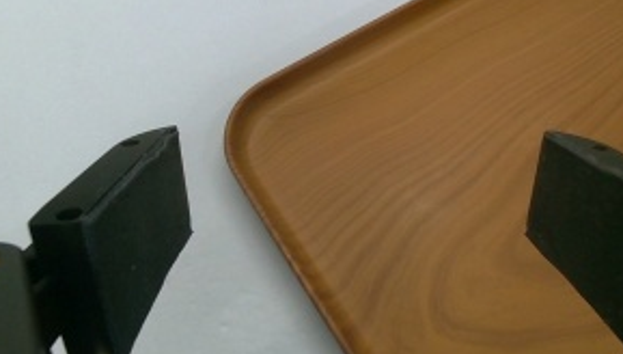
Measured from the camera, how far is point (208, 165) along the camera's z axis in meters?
0.213

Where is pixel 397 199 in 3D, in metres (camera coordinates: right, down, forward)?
(0.037, 0.010, 0.200)

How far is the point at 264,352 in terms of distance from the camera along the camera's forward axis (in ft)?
0.588

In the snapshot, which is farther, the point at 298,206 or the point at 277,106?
the point at 277,106

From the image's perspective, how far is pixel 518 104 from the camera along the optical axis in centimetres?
21.6

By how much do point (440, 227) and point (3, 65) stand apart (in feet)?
0.754

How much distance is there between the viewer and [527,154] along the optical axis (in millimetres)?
205

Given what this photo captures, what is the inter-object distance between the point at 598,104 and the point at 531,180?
0.179 feet

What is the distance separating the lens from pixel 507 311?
0.584ft

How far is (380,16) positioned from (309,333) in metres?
0.164

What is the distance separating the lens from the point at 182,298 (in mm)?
189

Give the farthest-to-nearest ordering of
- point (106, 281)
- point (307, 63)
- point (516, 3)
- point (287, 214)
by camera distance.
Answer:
point (516, 3)
point (307, 63)
point (287, 214)
point (106, 281)

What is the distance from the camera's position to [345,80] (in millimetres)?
226

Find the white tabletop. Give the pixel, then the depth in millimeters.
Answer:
(33, 39), 248 millimeters

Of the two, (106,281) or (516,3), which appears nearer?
(106,281)

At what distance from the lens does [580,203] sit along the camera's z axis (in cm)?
9.0

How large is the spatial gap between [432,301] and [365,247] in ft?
0.109

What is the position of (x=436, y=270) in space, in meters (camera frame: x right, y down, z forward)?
(0.050, 0.037, 0.186)
